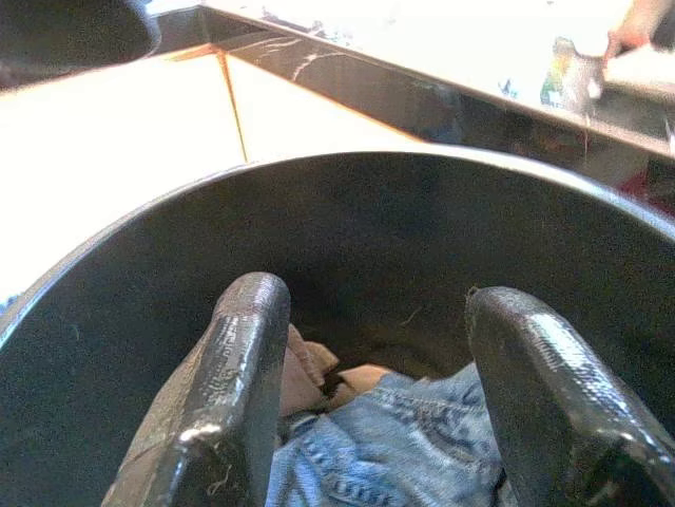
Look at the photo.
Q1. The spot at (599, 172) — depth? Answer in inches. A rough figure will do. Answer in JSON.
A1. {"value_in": 17}

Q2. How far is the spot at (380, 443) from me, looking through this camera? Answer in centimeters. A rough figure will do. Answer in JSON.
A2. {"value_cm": 25}

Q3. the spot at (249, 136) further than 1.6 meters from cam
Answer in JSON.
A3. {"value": false}

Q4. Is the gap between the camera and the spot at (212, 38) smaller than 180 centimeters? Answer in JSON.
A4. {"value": true}

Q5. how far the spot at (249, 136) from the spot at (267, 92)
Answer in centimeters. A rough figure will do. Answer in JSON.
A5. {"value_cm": 21}

